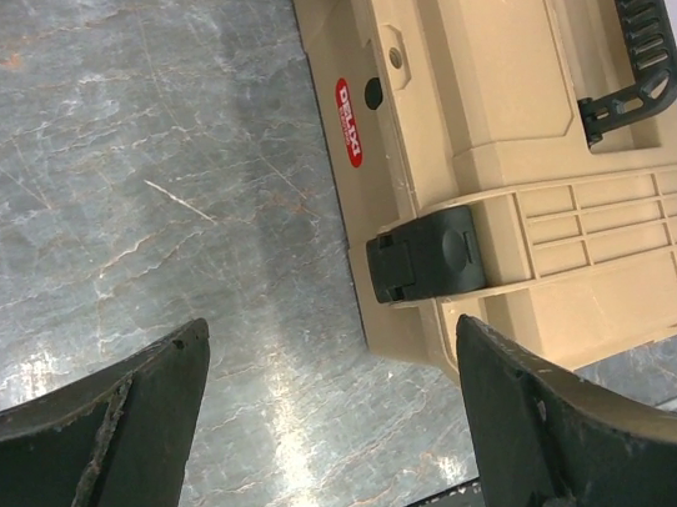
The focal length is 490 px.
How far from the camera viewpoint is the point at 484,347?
0.393ft

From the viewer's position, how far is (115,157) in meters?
0.407

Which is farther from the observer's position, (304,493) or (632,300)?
(304,493)

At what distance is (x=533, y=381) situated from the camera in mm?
93

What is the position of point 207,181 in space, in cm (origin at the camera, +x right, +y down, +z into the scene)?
(-11.6, -6.3, 43.5)

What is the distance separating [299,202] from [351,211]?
51 mm

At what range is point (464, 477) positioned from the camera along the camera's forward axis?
0.491m

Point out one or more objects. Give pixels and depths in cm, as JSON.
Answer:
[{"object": "black latch", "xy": [424, 254], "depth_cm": 30.0}]

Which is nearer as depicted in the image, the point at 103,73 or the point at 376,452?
the point at 103,73

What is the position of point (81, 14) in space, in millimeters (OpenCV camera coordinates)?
(-217, -202, 415)

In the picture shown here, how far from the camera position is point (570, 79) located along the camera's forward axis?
32.3 centimetres

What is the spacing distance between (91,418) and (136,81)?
0.411 metres

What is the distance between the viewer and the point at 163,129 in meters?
0.427

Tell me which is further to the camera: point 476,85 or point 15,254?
point 15,254

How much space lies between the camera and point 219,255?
42.9 cm

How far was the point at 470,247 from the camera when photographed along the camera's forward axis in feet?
0.940

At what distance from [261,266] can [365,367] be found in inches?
5.46

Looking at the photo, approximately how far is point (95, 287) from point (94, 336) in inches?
1.51
